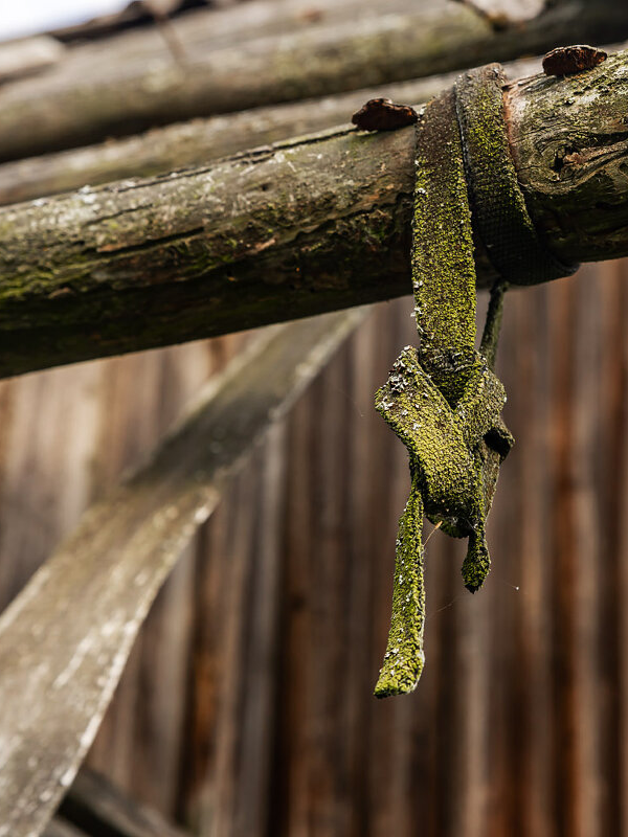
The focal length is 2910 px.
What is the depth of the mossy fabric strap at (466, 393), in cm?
125.8
